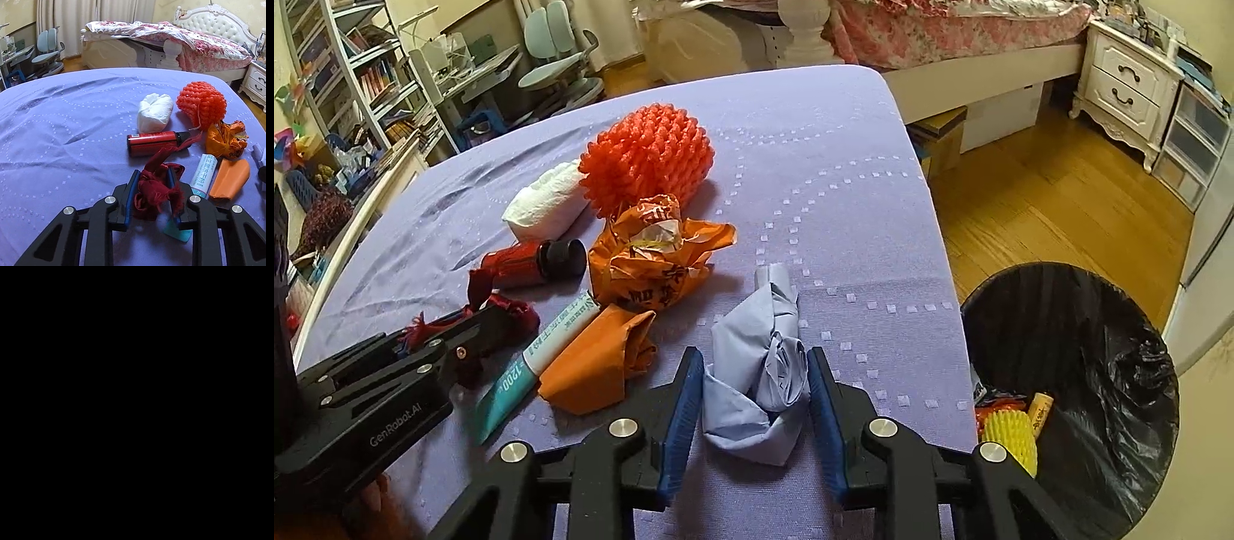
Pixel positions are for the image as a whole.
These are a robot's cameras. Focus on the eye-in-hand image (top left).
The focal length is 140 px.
The distance from the bed at x=174, y=44 to the dark red frayed cloth at x=158, y=191 is 659 mm.
The red bottle at x=154, y=142 is at a depth of 139 mm.
From the viewpoint of this photo, the purple-covered table at x=61, y=133 is 175 mm away.
The white tube at x=204, y=173 has a depth from the camera of 121 mm.
The distance from the white nightstand at x=261, y=83 to the white paper wad at x=155, y=112 is 2056 mm.
The spot at pixel x=55, y=127 lies at roughly 184 mm from the camera.
In camera coordinates, the white paper wad at x=155, y=112 has a depth of 152 mm.
Looking through the camera, the white nightstand at x=261, y=83 is about 1186 mm away.
